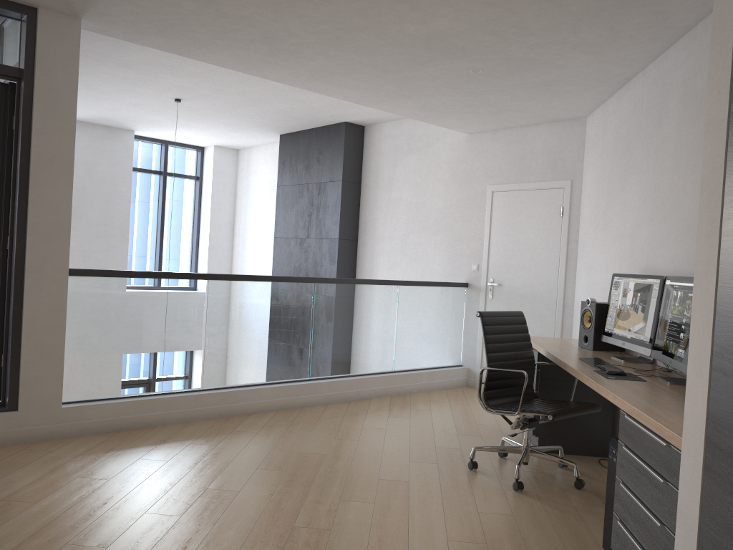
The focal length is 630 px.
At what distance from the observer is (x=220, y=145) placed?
1028 centimetres

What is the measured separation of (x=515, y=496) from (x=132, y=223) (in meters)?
8.14

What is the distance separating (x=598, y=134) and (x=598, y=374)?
2810 mm

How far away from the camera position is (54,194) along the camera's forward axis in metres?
4.01

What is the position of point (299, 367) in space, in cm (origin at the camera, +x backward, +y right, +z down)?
(-544, -57, 79)

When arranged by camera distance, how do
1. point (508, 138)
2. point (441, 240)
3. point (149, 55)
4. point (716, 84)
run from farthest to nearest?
point (441, 240) > point (508, 138) > point (149, 55) > point (716, 84)

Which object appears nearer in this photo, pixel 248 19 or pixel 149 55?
pixel 248 19

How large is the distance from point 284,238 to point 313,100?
245 centimetres

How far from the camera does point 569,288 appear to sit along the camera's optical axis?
19.3 feet

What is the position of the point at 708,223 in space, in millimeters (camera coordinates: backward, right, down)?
(-1974, 1063, -161)

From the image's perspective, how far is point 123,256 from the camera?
9.48m

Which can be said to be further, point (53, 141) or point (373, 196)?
point (373, 196)

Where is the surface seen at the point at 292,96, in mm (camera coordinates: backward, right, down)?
(-6879, -803, -1935)

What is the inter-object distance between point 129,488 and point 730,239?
3.00 meters

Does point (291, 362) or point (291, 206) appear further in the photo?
point (291, 206)

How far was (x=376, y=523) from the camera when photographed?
3.08m

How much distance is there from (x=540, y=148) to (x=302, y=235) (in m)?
3.60

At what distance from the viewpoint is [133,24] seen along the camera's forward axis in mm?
4106

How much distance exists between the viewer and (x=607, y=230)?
4.98 metres

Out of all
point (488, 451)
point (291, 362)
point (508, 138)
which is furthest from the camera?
point (508, 138)

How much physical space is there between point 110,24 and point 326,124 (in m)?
4.24

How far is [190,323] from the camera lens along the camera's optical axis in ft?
15.6

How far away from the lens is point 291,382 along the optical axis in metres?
5.38
